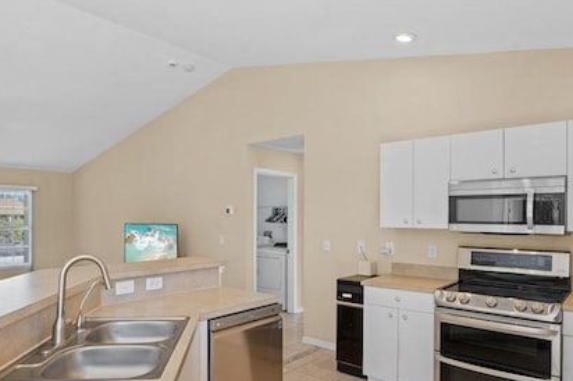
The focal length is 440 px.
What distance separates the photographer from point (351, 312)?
12.6 ft

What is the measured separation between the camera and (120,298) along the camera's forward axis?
2.58 meters

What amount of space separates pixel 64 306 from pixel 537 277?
3.19 m

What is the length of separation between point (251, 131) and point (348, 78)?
1.40 meters

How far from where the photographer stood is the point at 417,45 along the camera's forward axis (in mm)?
3609

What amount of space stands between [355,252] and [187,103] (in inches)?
132

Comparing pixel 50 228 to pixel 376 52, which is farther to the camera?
pixel 50 228

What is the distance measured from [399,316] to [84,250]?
6.71 meters

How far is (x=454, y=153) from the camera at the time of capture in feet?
11.6

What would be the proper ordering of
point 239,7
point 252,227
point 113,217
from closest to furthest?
1. point 239,7
2. point 252,227
3. point 113,217

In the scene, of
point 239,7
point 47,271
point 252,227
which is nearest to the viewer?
point 47,271

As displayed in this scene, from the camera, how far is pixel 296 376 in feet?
12.3

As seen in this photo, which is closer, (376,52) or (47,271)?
(47,271)

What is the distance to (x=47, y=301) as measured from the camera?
1.81 metres

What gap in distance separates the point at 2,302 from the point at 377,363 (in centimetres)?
285

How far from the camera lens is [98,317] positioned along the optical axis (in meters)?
2.18

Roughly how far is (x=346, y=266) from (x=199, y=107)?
3.08m

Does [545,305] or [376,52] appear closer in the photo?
[545,305]

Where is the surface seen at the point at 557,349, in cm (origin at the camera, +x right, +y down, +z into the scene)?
(165, 98, 269)

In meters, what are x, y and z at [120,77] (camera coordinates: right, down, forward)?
(-2.08, -1.40, 5.45)

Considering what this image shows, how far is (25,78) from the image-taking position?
5015mm

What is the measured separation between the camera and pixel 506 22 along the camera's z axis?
2985 millimetres

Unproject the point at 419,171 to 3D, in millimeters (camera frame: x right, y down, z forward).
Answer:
(1096, -145, 3720)
